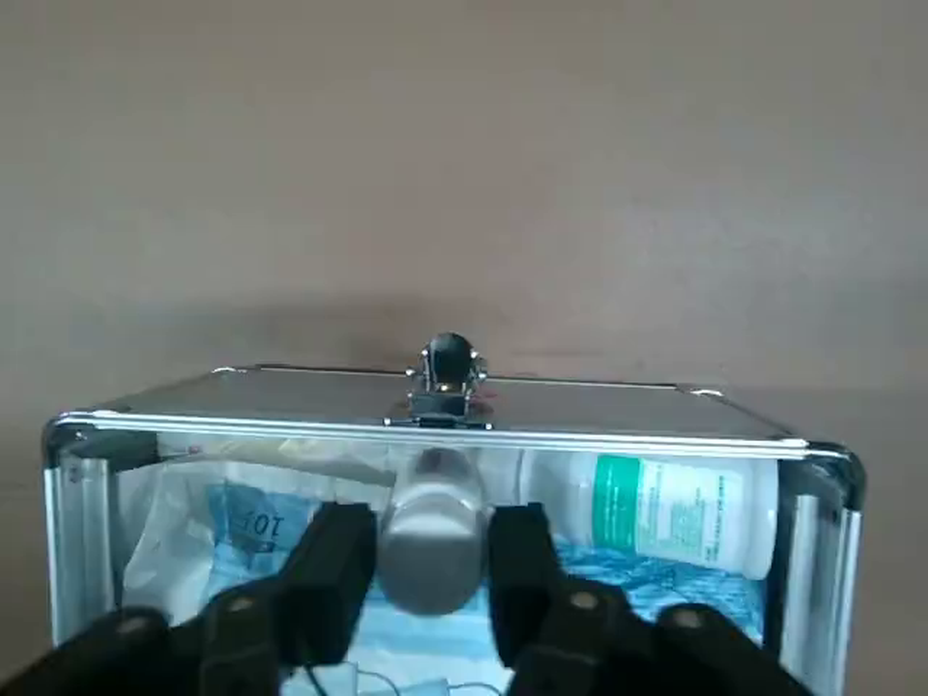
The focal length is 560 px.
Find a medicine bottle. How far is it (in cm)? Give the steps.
Location: (431, 541)
Opposite edges: (381, 526), (486, 537)
Span in the image = √((486 − 381)² + (537 − 526)²) = 106 px
Physical span ≈ 2.4 cm
Depth = focal length × physical span ÷ span in the image = 560 × 2.4 ÷ 106 = 12.7 cm
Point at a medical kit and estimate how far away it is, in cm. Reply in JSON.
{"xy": [451, 432], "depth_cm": 17.0}
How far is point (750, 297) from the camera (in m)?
0.275
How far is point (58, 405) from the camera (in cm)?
30.2
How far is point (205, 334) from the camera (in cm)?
29.4
